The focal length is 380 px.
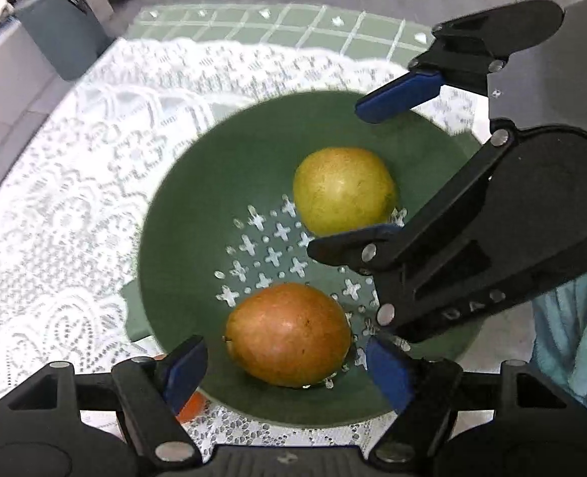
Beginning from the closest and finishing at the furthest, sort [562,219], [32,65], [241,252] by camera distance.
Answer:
[562,219], [241,252], [32,65]

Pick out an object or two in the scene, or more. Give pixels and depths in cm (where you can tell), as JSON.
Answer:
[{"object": "red-orange mango", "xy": [290, 335]}, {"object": "green colander bowl", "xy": [204, 199], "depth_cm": 22.7}, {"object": "yellow-green pear", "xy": [343, 189], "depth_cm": 21.1}]

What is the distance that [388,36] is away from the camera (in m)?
0.358

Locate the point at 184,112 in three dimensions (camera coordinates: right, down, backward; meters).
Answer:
(-0.108, -0.126, -0.348)

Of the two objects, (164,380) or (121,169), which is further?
(121,169)

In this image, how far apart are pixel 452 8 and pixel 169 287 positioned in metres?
1.315

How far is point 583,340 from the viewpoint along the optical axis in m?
0.173

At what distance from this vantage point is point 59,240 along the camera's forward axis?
30.7 cm

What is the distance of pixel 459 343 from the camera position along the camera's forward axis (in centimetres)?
16.0

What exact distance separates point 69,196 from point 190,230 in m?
0.201

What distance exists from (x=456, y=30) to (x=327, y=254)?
0.126m

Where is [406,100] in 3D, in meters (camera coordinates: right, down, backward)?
(0.059, -0.072, -0.181)

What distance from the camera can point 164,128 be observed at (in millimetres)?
343

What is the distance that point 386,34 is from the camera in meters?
0.359

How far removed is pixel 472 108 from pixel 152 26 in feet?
1.431

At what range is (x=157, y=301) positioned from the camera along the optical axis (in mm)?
182

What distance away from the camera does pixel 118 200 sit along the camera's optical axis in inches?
12.32
